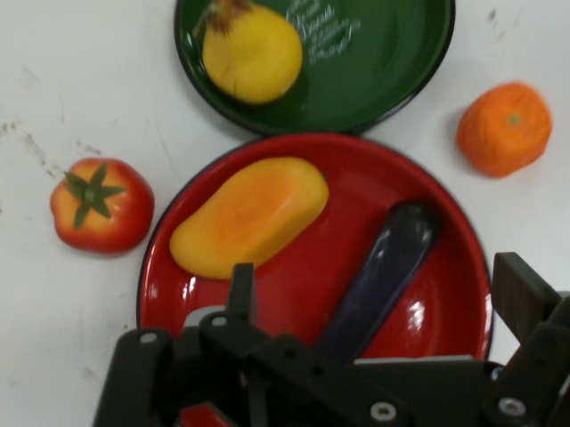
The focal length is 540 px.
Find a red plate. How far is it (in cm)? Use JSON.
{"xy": [442, 316], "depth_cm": 37.0}
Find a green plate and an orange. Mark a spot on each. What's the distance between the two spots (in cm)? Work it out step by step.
Green plate: pixel (375, 51), depth ≈ 40.6 cm
Orange: pixel (505, 128), depth ≈ 35.4 cm
Offset across the image ≈ 10.1 cm
Depth offset = 40.6 − 35.4 = 5.2 cm
Total distance = √(offset across the image² + depth offset²) = √(10.1² + 5.2²) = 11.4 cm
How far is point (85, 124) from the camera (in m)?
0.43
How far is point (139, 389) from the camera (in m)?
0.11
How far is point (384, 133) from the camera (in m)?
0.40
